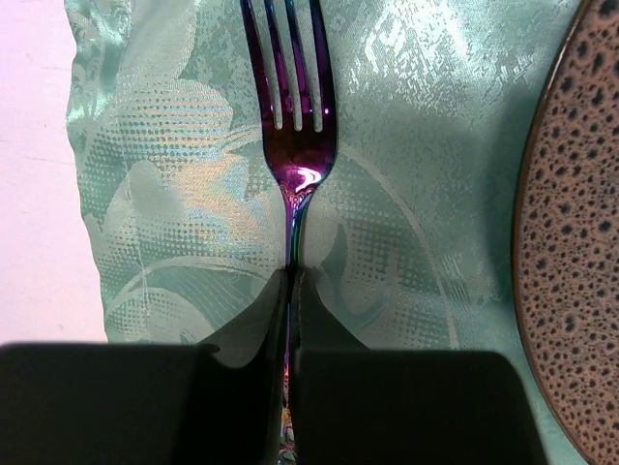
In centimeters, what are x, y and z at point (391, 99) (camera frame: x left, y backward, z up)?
(-2.5, -11.5, 4.2)

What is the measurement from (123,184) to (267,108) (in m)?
0.076

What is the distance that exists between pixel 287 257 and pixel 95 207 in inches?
3.66

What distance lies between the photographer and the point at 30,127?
0.165 m

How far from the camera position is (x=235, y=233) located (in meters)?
0.148

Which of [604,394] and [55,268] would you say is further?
[55,268]

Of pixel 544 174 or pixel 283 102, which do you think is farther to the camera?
pixel 283 102

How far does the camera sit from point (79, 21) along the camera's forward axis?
0.459 ft

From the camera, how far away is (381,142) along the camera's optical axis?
0.120 metres

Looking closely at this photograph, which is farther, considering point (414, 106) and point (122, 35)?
point (122, 35)

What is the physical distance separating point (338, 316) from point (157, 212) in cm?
8.5

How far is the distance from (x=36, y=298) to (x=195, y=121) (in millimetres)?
148

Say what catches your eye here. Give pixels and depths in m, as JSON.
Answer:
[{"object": "plate", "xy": [580, 243], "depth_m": 0.101}, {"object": "mat", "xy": [416, 145], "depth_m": 0.117}, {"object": "iridescent purple fork", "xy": [292, 145], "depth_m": 0.125}]

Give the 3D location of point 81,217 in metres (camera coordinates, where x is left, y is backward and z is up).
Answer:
(0.104, -0.172, 0.010)

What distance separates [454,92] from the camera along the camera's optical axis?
10.9cm

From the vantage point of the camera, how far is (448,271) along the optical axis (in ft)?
0.417

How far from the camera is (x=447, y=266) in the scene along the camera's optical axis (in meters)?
0.127

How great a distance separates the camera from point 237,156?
0.448ft
